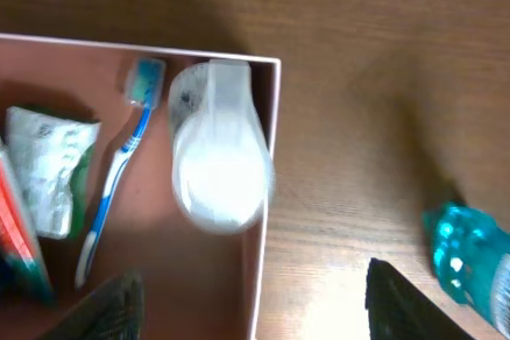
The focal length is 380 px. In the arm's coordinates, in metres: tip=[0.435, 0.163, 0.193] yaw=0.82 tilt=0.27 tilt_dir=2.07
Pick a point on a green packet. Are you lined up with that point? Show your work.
Green packet: at (49, 140)
Spot straight below the gripper: (218, 147)
Error right in the picture ≈ -0.114 m
Error up in the picture ≈ 0.012 m
Picture right, in the arm's axes = (cos(yaw), sin(yaw)) = (cos(0.82), sin(0.82)) = (0.682, 0.731)
Picture up, in the arm's axes = (-sin(yaw), cos(yaw)) = (-0.731, 0.682)
Move = error right × picture right + error up × picture up = -0.114 × (0.682, 0.731) + 0.012 × (-0.731, 0.682) = (-0.087, -0.075) m
Goal = tip + move = (0.435, 0.163) + (-0.087, -0.075) = (0.348, 0.088) m
Distance to move = √((-0.087)² + (-0.075)²) = 0.115 m
Lined up (within 0.02 m)? 0.115 ≥ 0.02, so no
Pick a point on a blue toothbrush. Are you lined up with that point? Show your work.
Blue toothbrush: at (144, 82)
Spot straight below the gripper: (218, 147)
Error right in the picture ≈ -0.053 m
Error up in the picture ≈ 0.050 m
Picture right, in the arm's axes = (cos(yaw), sin(yaw)) = (cos(0.82), sin(0.82)) = (0.682, 0.731)
Picture up, in the arm's axes = (-sin(yaw), cos(yaw)) = (-0.731, 0.682)
Move = error right × picture right + error up × picture up = -0.053 × (0.682, 0.731) + 0.050 × (-0.731, 0.682) = (-0.073, -0.005) m
Goal = tip + move = (0.435, 0.163) + (-0.073, -0.005) = (0.362, 0.158) m
Distance to move = √((-0.073)² + (-0.005)²) = 0.073 m
Lined up (within 0.02 m)? 0.073 ≥ 0.02, so no
